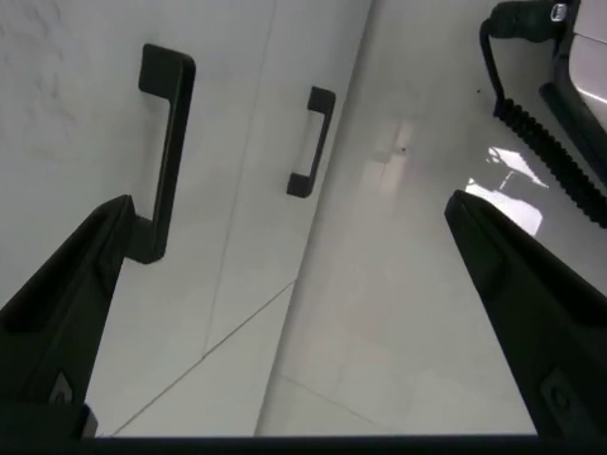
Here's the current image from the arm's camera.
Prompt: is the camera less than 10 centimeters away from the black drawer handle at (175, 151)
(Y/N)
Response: N

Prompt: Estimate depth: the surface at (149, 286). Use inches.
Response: Roughly 10 inches from the viewpoint.

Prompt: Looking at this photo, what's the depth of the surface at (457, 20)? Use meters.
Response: Approximately 0.45 meters.

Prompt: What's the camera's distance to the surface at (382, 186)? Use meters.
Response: Around 0.51 meters.

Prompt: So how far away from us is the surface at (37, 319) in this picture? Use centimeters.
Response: 8 centimeters.

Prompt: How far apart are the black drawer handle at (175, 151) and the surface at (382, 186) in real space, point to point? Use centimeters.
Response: Approximately 35 centimeters.

